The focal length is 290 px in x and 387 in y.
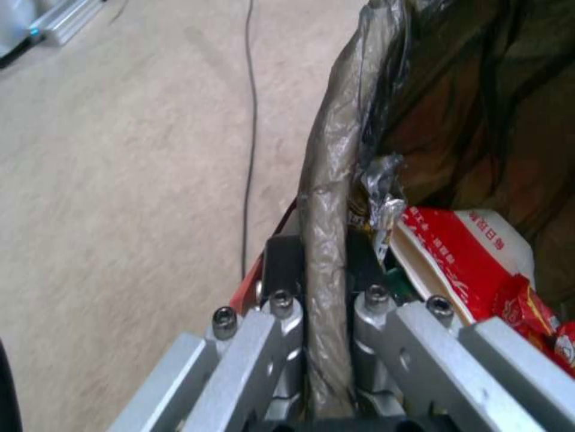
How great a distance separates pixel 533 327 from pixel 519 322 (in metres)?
0.01

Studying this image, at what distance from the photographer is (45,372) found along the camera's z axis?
380mm

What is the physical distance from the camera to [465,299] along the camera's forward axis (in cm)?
27.4

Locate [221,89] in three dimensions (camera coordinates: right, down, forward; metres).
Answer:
(-0.139, -0.211, 0.625)

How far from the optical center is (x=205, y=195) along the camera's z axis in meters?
0.49

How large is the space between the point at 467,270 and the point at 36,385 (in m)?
0.53

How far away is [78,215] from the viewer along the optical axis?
51.5 cm

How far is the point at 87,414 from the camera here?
347 millimetres

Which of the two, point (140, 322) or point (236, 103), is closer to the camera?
point (140, 322)

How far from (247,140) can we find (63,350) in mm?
370

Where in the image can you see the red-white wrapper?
[460, 255]

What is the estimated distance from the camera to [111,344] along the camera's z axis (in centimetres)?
39.1

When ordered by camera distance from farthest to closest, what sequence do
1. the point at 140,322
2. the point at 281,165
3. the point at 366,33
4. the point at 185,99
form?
the point at 185,99
the point at 281,165
the point at 140,322
the point at 366,33

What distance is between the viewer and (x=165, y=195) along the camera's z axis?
509 millimetres

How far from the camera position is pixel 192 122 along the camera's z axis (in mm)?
591

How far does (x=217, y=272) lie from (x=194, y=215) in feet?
0.32

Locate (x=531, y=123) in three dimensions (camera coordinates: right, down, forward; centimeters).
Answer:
(18.9, -5.6, 22.0)

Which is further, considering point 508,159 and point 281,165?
point 281,165
